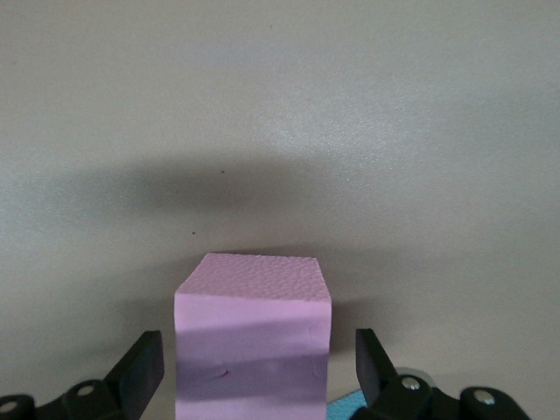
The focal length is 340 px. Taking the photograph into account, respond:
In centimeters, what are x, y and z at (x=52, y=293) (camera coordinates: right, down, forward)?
(-12.7, 4.5, 18.6)

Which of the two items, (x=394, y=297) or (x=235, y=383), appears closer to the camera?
(x=235, y=383)

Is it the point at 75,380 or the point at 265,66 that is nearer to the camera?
the point at 265,66

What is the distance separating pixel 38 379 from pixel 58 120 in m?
0.146

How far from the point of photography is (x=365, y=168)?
17.8 cm

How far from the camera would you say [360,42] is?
0.559 ft

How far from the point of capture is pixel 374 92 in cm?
17.3

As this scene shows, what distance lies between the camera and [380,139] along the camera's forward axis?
17.6cm

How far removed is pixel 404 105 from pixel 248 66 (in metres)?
0.083

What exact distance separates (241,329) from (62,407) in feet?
0.189

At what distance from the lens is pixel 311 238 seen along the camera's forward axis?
0.183 metres

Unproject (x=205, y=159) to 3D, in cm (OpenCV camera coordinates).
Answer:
(-4.0, -2.7, 17.7)

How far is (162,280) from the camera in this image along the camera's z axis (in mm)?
185

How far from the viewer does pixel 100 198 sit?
0.180 meters

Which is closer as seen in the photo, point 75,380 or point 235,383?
point 235,383

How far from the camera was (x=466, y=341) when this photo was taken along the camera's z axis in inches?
7.47

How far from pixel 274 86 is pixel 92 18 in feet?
0.320

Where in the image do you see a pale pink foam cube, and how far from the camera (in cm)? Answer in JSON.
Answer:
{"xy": [254, 337], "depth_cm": 12.6}
